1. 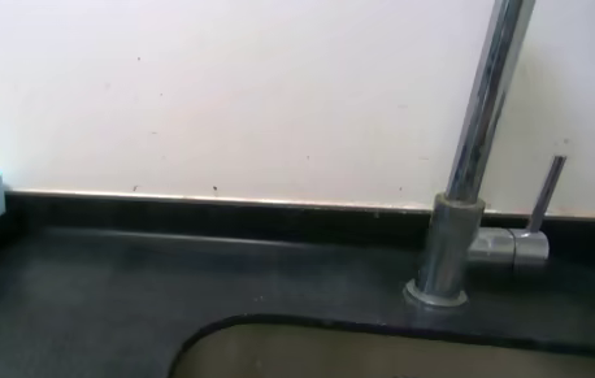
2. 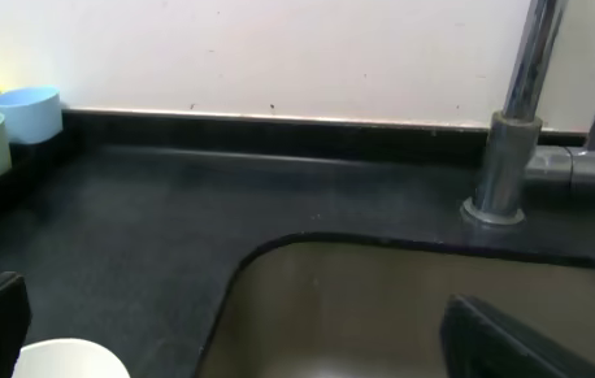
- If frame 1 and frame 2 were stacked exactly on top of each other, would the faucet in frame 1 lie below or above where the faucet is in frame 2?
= below
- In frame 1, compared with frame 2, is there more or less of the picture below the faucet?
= less
